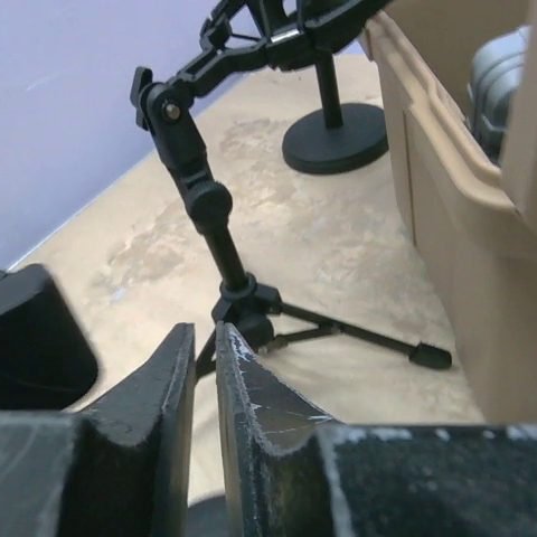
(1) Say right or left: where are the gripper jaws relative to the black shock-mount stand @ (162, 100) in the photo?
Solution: Right
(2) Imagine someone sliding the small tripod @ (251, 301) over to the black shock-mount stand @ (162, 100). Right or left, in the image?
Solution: Left
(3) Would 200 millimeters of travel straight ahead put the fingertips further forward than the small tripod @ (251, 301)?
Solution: Yes
